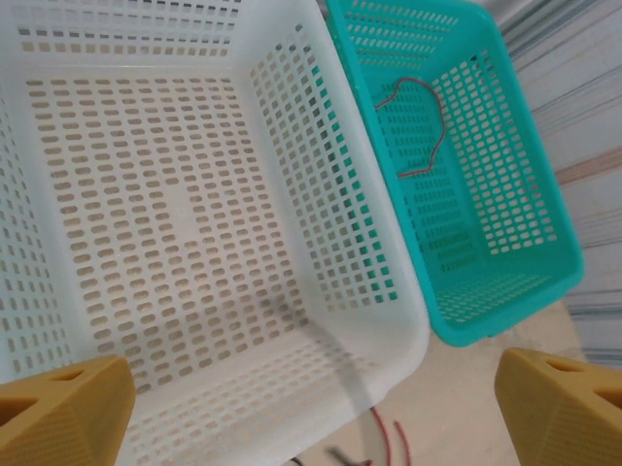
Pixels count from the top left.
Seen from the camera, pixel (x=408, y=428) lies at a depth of 385 mm.
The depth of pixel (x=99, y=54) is 307 mm.
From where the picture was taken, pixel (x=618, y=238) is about 566 mm away.
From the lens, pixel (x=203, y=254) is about 318 mm away.
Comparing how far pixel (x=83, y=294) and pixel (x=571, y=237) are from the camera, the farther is pixel (x=571, y=237).
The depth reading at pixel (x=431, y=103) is 526 mm.
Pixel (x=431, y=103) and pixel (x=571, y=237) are 247 mm apart.
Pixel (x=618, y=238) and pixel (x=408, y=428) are 451 mm apart.
